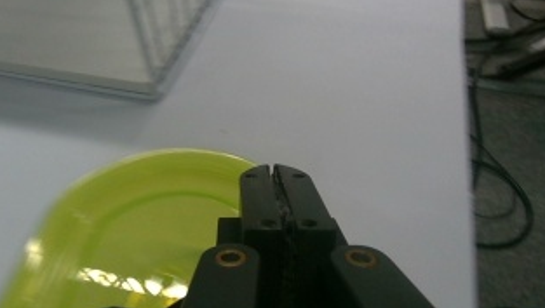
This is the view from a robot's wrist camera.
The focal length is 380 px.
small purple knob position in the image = Not in view.
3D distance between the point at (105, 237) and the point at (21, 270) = 5 cm.
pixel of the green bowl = (133, 254)
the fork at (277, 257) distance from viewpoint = Not visible.
